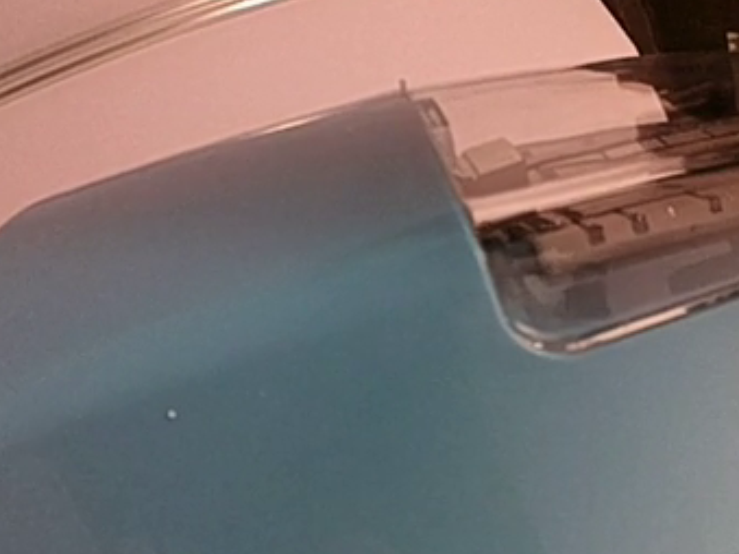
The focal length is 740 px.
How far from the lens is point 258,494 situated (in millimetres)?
70

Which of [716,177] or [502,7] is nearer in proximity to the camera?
[716,177]

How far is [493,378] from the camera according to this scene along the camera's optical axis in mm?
70

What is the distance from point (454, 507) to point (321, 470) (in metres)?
0.015

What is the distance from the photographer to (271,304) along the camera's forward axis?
2.61 inches

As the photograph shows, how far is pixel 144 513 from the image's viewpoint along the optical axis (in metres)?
0.070

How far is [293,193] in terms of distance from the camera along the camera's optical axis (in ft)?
0.254

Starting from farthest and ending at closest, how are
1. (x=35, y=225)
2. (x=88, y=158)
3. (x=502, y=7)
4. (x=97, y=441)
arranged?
(x=502, y=7), (x=88, y=158), (x=35, y=225), (x=97, y=441)

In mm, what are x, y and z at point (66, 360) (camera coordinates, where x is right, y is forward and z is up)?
(-29, 66, -7)

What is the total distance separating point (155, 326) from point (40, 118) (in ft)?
2.662

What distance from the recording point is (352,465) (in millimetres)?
71

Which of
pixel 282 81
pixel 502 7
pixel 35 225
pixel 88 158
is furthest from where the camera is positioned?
pixel 502 7

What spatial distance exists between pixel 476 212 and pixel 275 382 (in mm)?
26

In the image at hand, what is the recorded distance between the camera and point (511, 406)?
72mm

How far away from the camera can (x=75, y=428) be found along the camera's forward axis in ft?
0.215

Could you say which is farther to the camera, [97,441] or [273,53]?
[273,53]

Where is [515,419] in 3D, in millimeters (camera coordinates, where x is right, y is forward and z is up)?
(14, 72, -14)

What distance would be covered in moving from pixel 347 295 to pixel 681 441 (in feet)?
0.138

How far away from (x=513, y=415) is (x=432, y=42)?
83.7cm

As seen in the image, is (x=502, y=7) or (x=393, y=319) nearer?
(x=393, y=319)

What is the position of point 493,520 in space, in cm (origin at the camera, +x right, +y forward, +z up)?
(1.3, 7.6, -2.6)

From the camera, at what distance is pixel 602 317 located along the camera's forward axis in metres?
0.072
